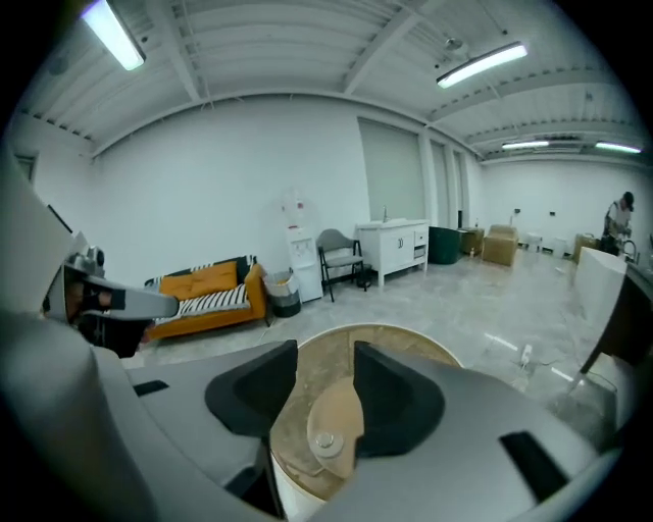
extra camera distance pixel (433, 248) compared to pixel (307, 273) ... 0.70 metres
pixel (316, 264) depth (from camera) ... 1.76 metres
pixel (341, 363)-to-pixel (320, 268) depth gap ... 1.30 metres
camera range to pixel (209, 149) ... 1.28 metres
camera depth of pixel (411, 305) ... 1.46 metres
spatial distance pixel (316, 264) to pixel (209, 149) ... 1.88 metres
